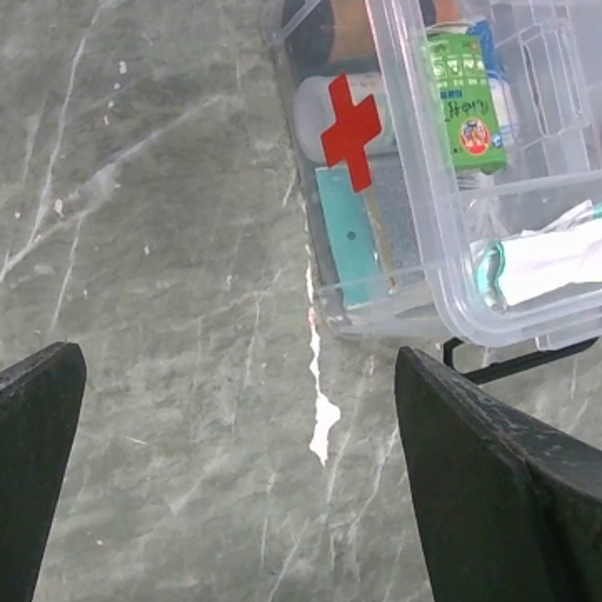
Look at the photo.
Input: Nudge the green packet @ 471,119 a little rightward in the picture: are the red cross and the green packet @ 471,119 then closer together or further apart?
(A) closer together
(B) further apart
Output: B
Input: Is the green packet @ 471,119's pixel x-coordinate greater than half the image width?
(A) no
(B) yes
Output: B
